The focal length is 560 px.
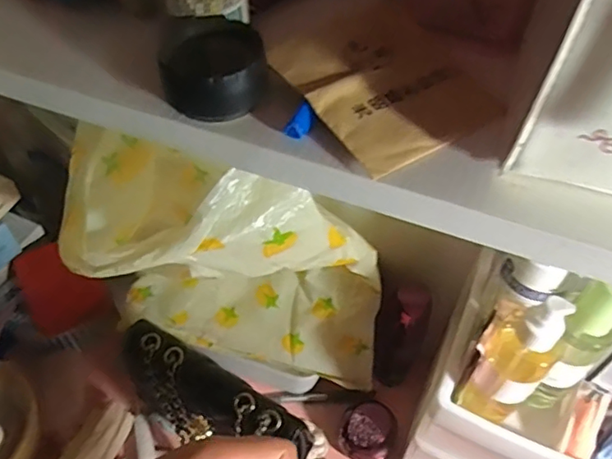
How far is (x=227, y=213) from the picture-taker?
1.144ft

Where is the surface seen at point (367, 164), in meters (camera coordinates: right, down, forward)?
(0.025, -0.026, 0.229)

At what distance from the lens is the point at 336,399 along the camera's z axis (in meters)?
0.665

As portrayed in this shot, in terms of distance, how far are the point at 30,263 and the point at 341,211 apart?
0.393m

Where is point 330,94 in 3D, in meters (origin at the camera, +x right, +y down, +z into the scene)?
(0.010, -0.058, 0.246)

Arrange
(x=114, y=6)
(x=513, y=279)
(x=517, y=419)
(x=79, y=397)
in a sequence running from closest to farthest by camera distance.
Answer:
(x=114, y=6) → (x=513, y=279) → (x=517, y=419) → (x=79, y=397)

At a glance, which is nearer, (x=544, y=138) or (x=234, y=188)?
(x=544, y=138)

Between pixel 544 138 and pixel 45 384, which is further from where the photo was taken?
pixel 45 384

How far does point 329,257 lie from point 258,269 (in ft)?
0.211

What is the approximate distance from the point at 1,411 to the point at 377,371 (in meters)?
0.429

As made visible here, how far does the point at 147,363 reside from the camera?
0.542 metres

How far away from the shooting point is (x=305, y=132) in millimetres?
242

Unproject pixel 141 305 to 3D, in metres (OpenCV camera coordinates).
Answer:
(-0.190, 0.088, 0.640)

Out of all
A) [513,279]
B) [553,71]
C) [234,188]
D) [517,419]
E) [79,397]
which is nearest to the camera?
[553,71]

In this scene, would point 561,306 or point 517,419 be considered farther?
point 517,419

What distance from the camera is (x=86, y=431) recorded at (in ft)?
1.998

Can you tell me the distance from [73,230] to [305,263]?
16.8 cm

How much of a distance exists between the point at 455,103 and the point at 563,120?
6.6cm

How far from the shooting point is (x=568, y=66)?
184 millimetres

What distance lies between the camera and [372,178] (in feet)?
0.744

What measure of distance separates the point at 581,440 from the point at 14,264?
62.8 centimetres

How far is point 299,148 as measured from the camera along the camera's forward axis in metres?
0.242

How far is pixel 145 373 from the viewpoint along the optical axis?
0.546 m
